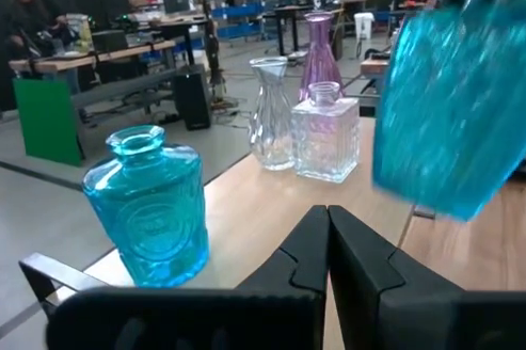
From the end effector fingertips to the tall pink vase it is 357 mm.
